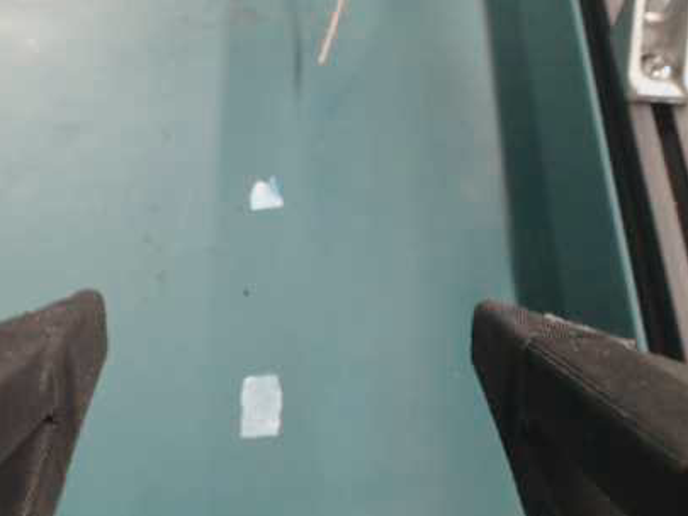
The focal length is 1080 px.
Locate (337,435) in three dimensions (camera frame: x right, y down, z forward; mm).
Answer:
(-2, 45, 276)

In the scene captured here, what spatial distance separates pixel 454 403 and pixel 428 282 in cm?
3.9

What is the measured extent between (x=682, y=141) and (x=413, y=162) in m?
0.079

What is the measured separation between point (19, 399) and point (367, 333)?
17.7 cm

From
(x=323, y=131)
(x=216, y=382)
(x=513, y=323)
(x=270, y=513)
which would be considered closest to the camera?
(x=513, y=323)

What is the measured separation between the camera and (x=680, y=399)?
11.3 cm

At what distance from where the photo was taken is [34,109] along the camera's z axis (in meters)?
0.333

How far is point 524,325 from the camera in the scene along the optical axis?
0.477 feet

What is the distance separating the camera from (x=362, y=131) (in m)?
0.344

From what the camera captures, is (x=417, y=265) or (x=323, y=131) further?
(x=323, y=131)

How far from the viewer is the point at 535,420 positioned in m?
0.138

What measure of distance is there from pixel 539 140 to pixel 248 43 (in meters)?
0.101

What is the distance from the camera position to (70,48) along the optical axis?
1.153ft

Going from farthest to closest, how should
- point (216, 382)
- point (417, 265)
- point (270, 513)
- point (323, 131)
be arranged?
point (323, 131) > point (417, 265) > point (216, 382) > point (270, 513)

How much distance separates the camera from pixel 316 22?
1.222 ft

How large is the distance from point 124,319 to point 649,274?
13.9 cm

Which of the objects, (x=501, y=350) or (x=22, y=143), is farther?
(x=22, y=143)

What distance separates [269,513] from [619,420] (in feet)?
0.540

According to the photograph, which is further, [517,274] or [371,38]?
[371,38]

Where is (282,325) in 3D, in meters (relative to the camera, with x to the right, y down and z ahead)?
(-0.017, 0.018, 0.295)

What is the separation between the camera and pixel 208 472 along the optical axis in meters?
0.265

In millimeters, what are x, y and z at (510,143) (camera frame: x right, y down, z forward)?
(53, -36, 348)

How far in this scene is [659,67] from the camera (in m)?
0.319
